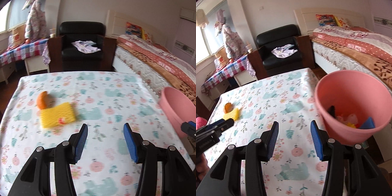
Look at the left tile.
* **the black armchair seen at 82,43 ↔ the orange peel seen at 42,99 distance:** 122.3 centimeters.
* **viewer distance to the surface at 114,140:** 17.7 centimeters.
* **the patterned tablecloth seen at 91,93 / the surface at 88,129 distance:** 11.7 centimeters.
